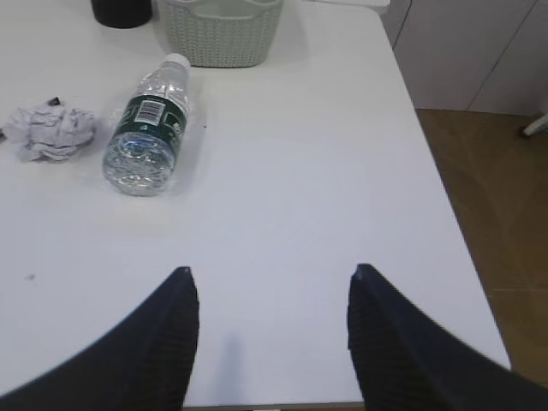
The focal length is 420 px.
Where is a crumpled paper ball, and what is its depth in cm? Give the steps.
Pixel: (50, 130)
Endpoints: (42, 104), (59, 161)
Size in pixels = sqrt((59 - 42)^2 + (161 - 104)^2) = 59 px
Actual size ≈ 5.4 cm
Depth = focal length * actual size / size in pixels = 420 * 5.4 / 59 = 38.4 cm
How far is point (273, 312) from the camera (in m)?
0.35
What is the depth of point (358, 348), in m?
0.11
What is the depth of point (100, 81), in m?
0.50
